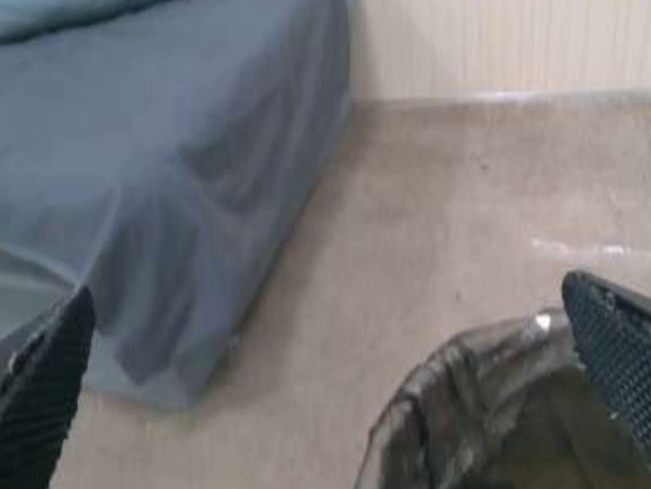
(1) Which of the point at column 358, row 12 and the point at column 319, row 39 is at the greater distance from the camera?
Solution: The point at column 358, row 12
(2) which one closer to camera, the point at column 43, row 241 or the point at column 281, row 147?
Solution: The point at column 43, row 241
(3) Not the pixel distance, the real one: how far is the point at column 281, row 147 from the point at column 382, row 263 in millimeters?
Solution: 229 millimetres
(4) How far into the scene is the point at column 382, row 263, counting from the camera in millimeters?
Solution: 926 millimetres
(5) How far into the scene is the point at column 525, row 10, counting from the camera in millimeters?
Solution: 1156 millimetres
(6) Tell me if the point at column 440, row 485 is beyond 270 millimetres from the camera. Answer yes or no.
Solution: Yes
